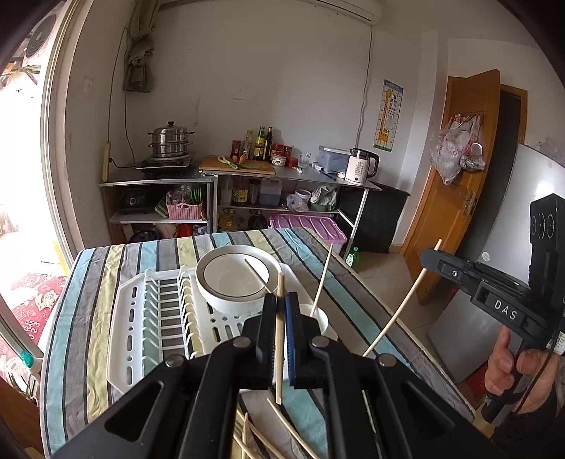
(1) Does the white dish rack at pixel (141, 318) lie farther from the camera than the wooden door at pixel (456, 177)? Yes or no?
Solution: No.
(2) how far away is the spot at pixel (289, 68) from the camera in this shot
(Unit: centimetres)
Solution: 123.6 centimetres.
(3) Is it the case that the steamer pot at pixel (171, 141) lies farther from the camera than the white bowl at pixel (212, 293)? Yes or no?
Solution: Yes.
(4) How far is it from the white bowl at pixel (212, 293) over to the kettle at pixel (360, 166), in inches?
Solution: 50.9 inches.
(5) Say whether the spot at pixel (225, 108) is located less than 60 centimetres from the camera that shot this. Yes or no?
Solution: No.
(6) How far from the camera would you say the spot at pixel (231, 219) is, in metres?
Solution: 1.578 metres.
